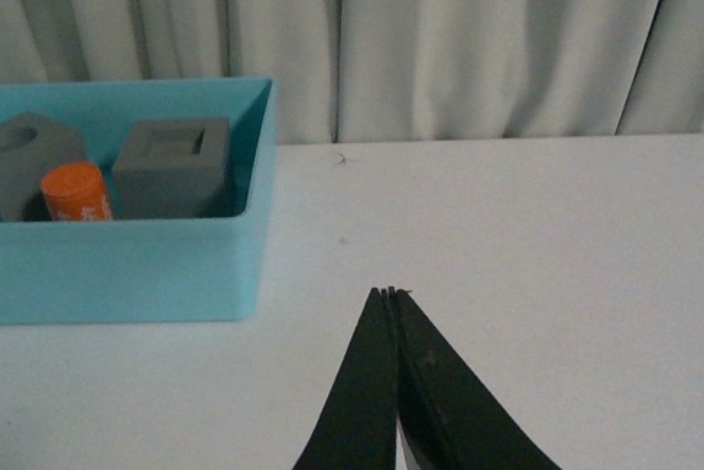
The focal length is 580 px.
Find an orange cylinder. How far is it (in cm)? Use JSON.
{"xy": [75, 194], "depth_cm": 44.5}
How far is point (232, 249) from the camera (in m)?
0.39
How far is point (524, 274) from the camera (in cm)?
47.8
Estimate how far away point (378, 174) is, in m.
0.61
